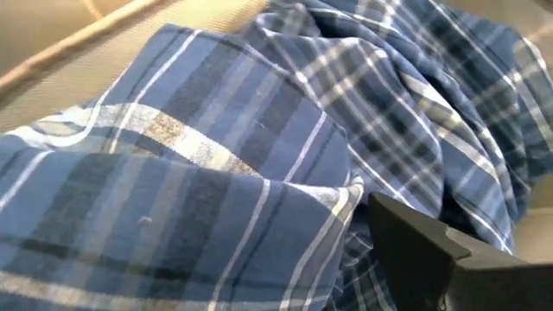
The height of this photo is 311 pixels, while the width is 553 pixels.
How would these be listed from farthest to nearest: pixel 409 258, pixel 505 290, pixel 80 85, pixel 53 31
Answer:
pixel 53 31 → pixel 80 85 → pixel 409 258 → pixel 505 290

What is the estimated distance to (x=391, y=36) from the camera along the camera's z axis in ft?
0.557

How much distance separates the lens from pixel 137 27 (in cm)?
14.0

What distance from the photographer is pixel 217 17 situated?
0.164m

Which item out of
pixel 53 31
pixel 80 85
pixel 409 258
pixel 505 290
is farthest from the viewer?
pixel 53 31

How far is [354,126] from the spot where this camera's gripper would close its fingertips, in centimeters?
6.1

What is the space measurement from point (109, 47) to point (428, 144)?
0.169 m

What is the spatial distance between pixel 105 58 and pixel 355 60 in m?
0.127

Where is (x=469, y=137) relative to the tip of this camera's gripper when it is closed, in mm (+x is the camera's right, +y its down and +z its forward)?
(101, -30, 54)

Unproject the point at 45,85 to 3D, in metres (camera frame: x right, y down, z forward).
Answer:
(-0.106, -0.032, 0.126)

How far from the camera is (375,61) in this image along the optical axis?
0.151 metres

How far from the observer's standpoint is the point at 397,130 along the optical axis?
153 mm

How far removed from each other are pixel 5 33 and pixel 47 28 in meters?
0.021

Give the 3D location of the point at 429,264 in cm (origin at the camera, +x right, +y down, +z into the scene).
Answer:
(3.7, 2.7, 6.9)

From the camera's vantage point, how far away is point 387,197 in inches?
3.86

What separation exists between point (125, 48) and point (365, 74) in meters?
0.125

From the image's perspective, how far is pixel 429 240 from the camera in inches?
2.70

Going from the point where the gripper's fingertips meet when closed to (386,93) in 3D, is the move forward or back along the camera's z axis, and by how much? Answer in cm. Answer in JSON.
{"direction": "forward", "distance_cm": 4.3}

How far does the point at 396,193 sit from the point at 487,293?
0.320ft

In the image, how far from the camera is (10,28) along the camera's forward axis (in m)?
0.168

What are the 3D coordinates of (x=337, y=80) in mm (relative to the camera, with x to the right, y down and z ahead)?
(30, -40, 148)

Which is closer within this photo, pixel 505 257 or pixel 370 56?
pixel 505 257

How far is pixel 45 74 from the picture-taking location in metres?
0.124

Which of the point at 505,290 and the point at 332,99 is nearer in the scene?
the point at 505,290

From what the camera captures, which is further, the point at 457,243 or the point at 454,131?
the point at 454,131

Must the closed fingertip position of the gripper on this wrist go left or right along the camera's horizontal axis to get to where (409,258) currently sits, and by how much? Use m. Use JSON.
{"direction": "right", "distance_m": 0.025}
